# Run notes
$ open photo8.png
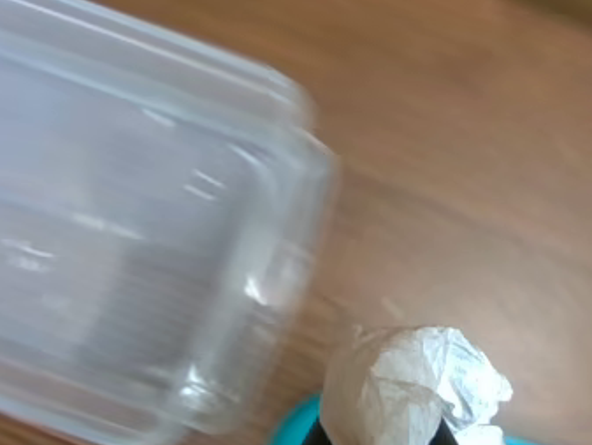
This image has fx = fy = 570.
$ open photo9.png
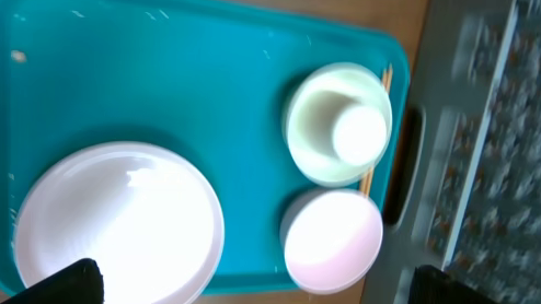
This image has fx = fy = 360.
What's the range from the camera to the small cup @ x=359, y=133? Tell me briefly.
32.0 cm.
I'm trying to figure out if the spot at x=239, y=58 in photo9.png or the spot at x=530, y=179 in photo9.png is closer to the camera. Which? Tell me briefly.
It looks like the spot at x=239, y=58 in photo9.png is nearer.
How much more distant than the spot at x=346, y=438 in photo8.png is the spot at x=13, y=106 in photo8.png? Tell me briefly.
32.8 cm, approximately.
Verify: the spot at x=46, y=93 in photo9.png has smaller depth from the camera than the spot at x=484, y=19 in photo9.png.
yes
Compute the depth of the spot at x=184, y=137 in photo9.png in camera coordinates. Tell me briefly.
Somewhere near 35.3 cm.
